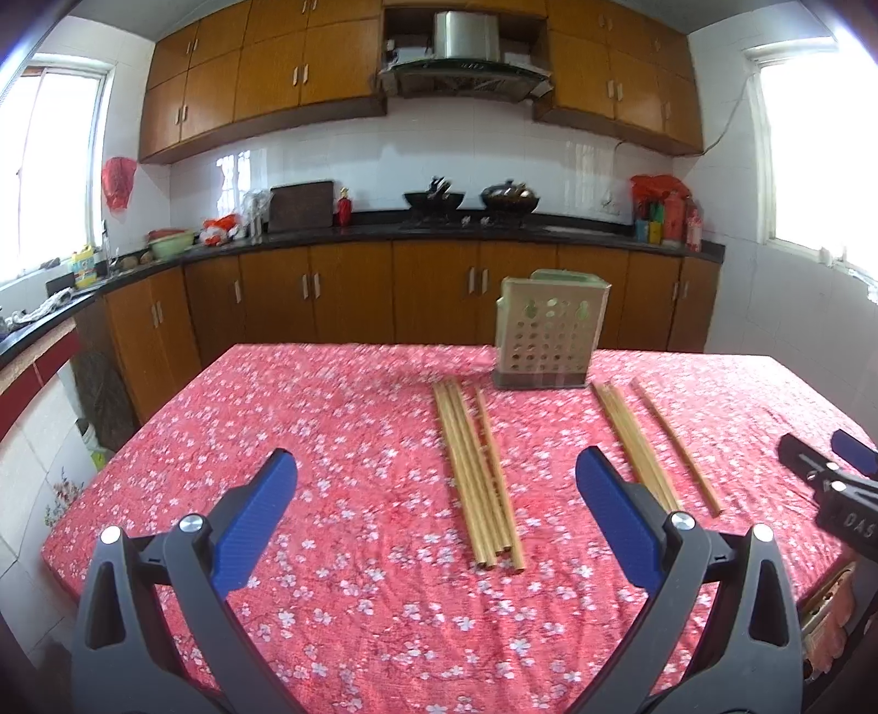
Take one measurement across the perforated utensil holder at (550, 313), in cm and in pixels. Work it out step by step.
Actual span: about 15.7 cm
Edges: (548, 388), (555, 270)
Apparent span = sqrt((555 - 548)^2 + (388 - 270)^2) = 118 px
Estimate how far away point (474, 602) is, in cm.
17.7
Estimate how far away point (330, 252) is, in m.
1.41
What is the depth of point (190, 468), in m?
0.26
